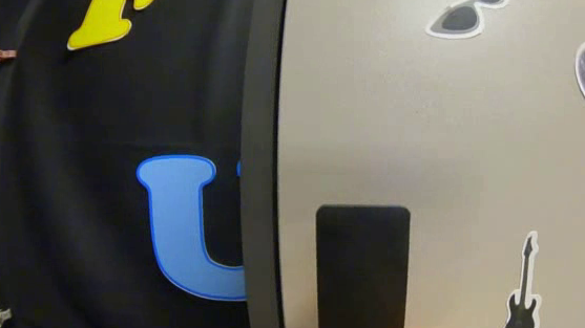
How far does the camera sit from the point at (x=546, y=214) (cm)? Answer in a sentence.
=> Measured from the camera, the point at (x=546, y=214) is 11.9 cm away.
How much distance separates the camera from the point at (x=534, y=79) (cm)? Answer in a sentence.
=> The camera sees the point at (x=534, y=79) at a depth of 12.2 cm.
From where this photo was taken, how far away is the pale cabinet door at pixel (x=501, y=152) (cm)? Answer in a sentence.
=> The camera's distance to the pale cabinet door at pixel (x=501, y=152) comes out to 12.5 cm.
What depth would a depth sensor at the camera report for the point at (x=363, y=158) (cm)? Answer in a sentence.
=> The photo places the point at (x=363, y=158) at a depth of 13.5 cm.
Find the distance between the pale cabinet door at pixel (x=501, y=152) and the point at (x=480, y=133). (Unit: cm) Answer in a sentence.
=> The vector from the pale cabinet door at pixel (x=501, y=152) to the point at (x=480, y=133) has a length of 1.3 cm.
Report the depth value at the point at (x=558, y=26). (Unit: cm) Answer in a sentence.
=> The point at (x=558, y=26) has a depth from the camera of 11.9 cm.
